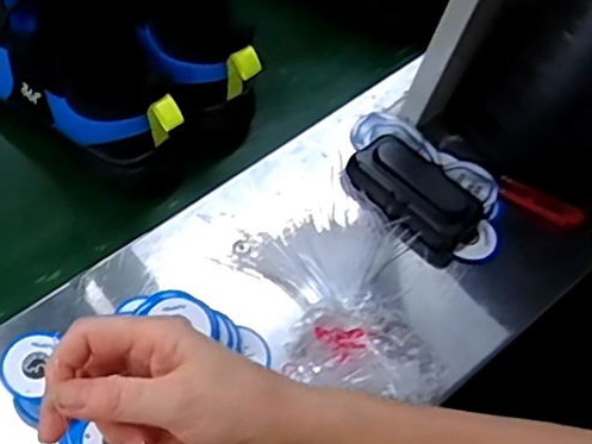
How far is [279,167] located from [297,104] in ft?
0.422

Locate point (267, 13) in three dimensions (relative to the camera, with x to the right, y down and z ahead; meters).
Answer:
(-0.033, -0.209, 0.744)

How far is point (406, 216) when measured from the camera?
0.588m

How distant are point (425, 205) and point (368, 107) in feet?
0.420

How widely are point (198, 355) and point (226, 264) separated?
0.223 m

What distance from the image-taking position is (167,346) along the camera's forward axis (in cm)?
32.2

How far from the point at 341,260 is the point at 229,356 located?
0.759 ft

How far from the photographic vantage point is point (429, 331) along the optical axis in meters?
0.847

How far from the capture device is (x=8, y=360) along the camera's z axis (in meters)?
0.430

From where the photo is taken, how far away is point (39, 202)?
564mm

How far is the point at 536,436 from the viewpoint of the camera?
0.369m

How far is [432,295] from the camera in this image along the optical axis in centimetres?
84.0

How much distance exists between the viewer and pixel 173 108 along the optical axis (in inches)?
20.45

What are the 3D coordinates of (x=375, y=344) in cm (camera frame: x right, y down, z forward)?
(5.3, 8.5, 49.6)

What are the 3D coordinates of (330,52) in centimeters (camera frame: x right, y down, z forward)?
(3.0, -16.9, 75.5)

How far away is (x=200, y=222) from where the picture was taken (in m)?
0.564
